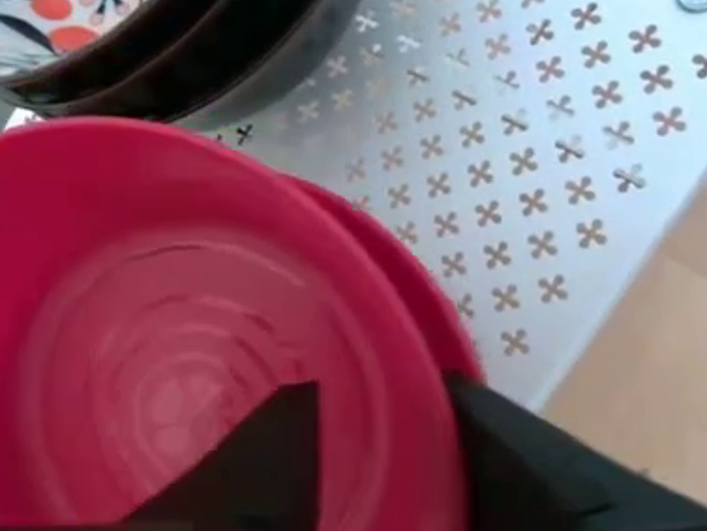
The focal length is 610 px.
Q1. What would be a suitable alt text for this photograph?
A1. Stacked red bowls and dark bowls rest on a pale rack with flower-like cutouts.

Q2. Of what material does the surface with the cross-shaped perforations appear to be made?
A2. Metal

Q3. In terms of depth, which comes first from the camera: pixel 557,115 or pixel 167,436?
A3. pixel 167,436

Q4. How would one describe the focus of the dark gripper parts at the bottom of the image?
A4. Blurry and out of focus

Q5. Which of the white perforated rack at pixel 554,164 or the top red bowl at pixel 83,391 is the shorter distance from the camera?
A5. the top red bowl

